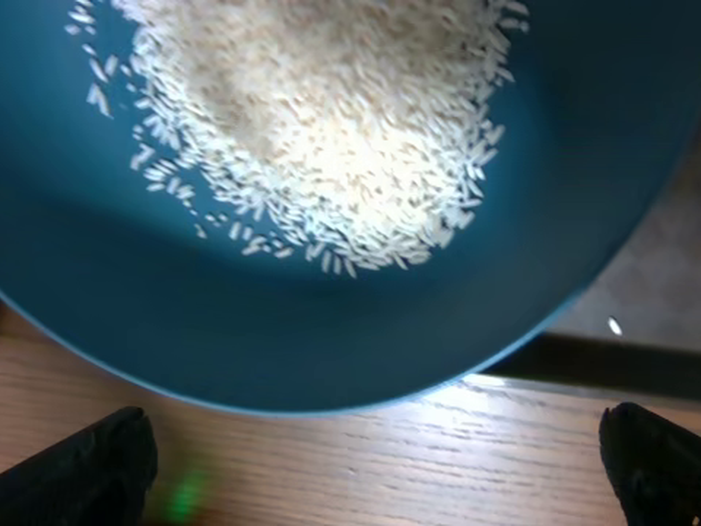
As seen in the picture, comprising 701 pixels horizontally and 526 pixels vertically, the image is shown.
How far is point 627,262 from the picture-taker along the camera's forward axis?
15.0 centimetres

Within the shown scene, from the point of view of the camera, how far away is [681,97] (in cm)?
9.2

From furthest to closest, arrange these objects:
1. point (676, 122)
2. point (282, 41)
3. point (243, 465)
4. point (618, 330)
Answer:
point (243, 465)
point (618, 330)
point (282, 41)
point (676, 122)

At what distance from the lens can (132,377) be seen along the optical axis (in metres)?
0.140

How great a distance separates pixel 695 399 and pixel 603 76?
4.70 inches

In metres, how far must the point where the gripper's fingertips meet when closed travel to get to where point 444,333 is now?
0.044

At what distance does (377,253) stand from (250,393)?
0.059 metres

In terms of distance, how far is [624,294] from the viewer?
0.503 feet

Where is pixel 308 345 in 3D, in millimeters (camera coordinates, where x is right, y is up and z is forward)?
(-13, -26, 153)

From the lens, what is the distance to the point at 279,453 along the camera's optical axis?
21.0cm

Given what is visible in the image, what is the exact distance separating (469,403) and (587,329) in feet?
0.174

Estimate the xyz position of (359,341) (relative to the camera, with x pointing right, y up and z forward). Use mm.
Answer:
(3, -24, 148)

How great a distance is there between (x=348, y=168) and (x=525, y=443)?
0.128 metres

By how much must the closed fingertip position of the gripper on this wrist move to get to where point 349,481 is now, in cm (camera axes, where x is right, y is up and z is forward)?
(-0.4, -6.2, 11.3)

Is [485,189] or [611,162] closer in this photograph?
[611,162]

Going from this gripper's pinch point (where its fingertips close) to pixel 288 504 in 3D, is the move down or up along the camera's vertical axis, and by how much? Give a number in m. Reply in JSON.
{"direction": "down", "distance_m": 0.078}

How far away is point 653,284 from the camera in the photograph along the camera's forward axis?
0.150 meters

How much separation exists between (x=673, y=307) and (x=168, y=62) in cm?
18.2

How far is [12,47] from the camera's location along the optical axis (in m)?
0.152

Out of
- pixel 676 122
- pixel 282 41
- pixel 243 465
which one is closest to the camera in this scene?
pixel 676 122

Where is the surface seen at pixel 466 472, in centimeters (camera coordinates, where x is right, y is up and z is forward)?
(4.8, -8.7, 19.4)

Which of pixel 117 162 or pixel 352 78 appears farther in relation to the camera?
pixel 117 162

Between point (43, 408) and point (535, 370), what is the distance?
220 mm

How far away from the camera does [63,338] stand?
140mm

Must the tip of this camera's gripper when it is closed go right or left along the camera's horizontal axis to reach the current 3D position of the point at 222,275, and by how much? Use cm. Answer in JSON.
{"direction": "left", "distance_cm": 4.9}

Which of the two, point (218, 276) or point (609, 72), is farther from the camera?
point (218, 276)

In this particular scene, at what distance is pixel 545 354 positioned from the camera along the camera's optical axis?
166 millimetres
